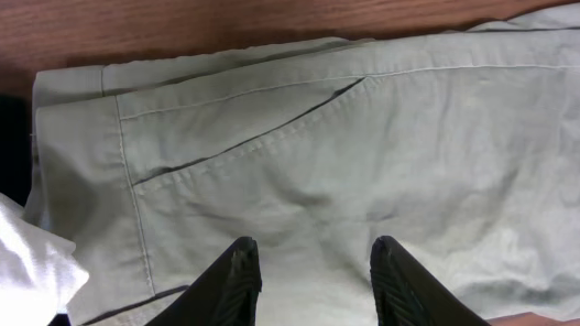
[request] Could you work out how far sideways the hand needs to shift to line up with the white garment at (x=23, y=276) in cm?
[reply] 10.0 cm left
[request] Given the gripper's current pointing direction, how far ahead of the fingertips is the white garment at (x=23, y=276) in cm?
[reply] 1.6 cm
[request] wrist cam says up or down from the tool axis for the white garment at (x=23, y=276)?
[reply] down
